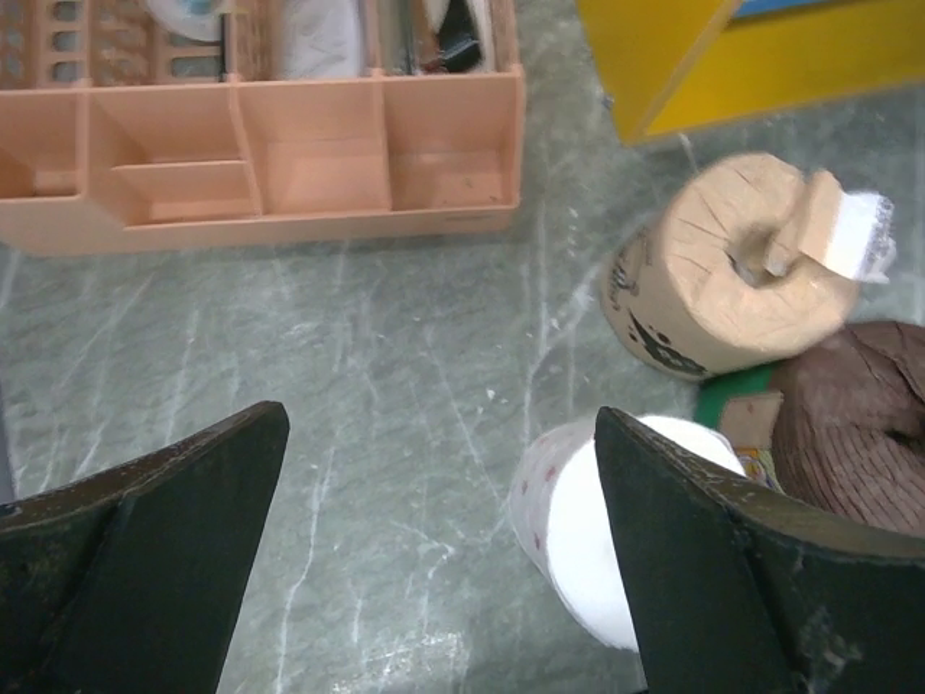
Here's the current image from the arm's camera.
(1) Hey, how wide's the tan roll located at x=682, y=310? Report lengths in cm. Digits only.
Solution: 13.2
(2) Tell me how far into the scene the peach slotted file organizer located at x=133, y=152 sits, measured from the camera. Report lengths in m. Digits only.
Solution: 0.356
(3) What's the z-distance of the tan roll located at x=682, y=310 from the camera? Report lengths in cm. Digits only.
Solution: 29.3
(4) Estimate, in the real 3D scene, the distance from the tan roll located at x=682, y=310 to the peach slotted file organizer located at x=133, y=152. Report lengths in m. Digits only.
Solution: 0.346
